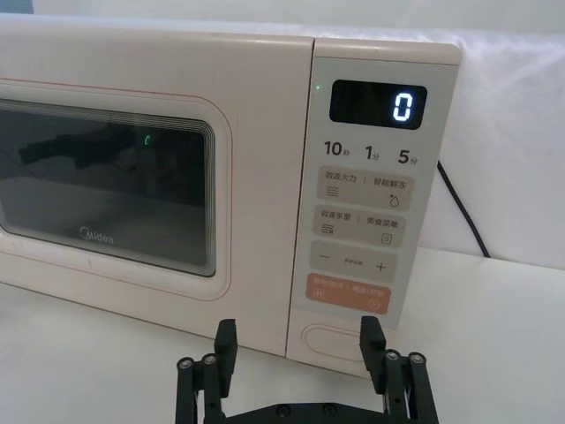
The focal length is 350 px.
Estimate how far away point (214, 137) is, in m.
0.236
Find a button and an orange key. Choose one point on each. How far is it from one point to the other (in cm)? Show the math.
Button: pixel (331, 340), depth ≈ 26.7 cm
Orange key: pixel (350, 291), depth ≈ 24.8 cm
Gap across the image ≈ 4.3 cm
Depth gap = 26.7 − 24.8 = 1.9 cm
Total distance = √(gap across the image² + depth gap²) = √(4.3² + 1.9²) = 4.7 cm
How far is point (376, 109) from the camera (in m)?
0.201
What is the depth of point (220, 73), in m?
0.217
